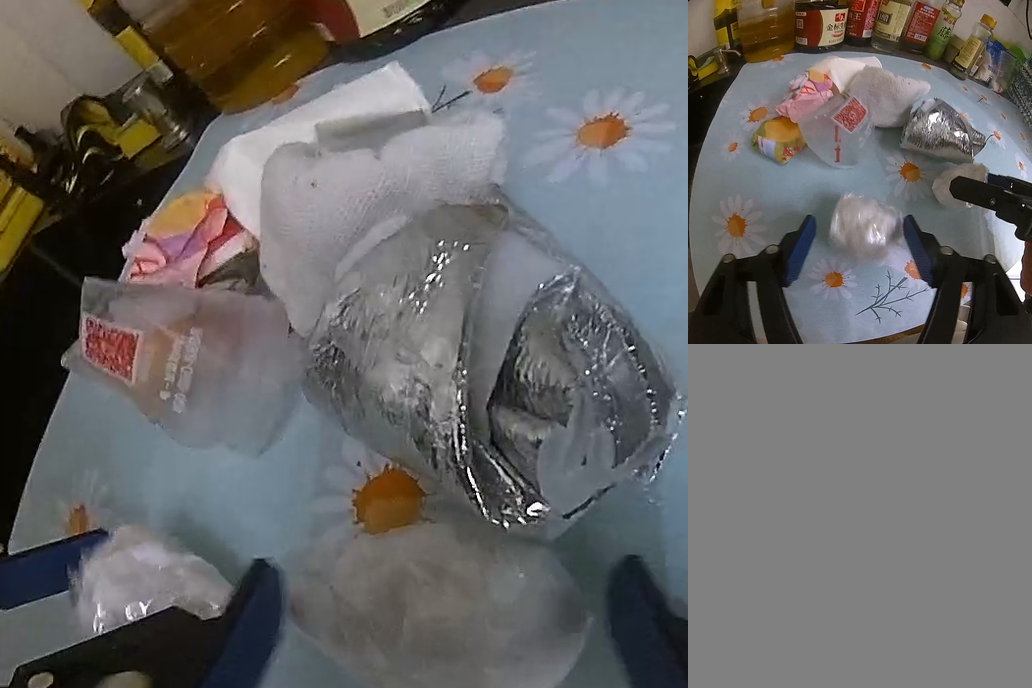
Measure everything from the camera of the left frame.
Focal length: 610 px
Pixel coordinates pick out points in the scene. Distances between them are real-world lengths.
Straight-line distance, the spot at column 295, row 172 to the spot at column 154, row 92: 34 centimetres.
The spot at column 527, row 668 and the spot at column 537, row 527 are 4 centimetres apart.
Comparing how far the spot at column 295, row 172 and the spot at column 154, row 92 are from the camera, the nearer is the spot at column 295, row 172.
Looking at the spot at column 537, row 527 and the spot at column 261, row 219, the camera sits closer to the spot at column 537, row 527.
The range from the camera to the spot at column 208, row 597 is 16 centimetres.
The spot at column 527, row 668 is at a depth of 12 centimetres.
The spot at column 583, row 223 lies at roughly 18 centimetres from the camera.
